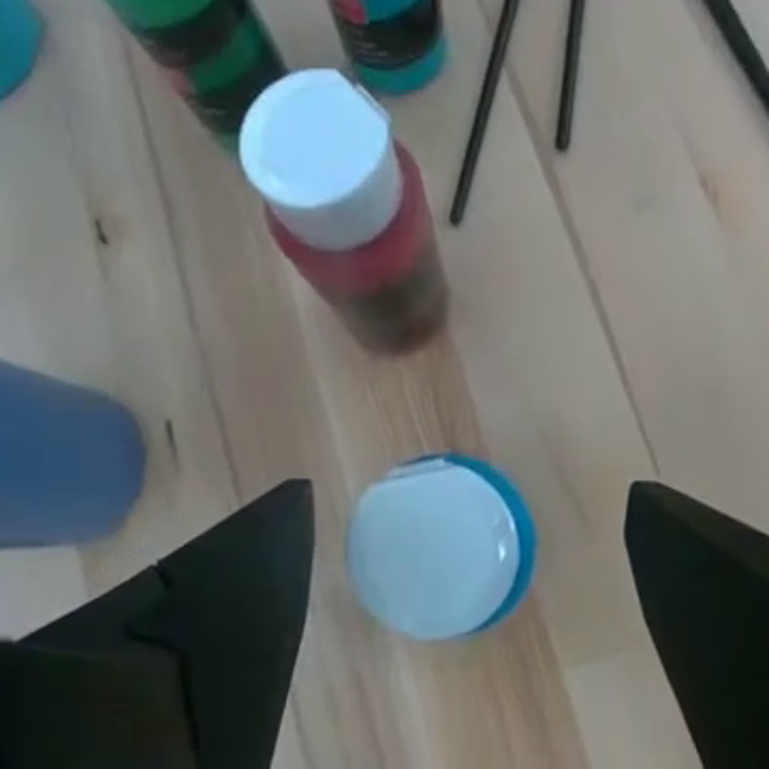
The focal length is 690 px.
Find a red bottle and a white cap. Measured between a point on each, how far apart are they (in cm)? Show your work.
Red bottle: at (347, 203), depth ≈ 12.1 cm
White cap: at (438, 543), depth ≈ 10.4 cm
Offset across the image ≈ 5.8 cm
Depth offset = 12.1 - 10.4 = 1.7 cm
Straight-line distance = sqrt(offset across the image^2 + depth offset^2) = sqrt(5.8^2 + 1.7^2) = 6.0 cm
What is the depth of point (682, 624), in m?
0.088
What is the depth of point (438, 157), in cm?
22.1
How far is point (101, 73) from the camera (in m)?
0.243
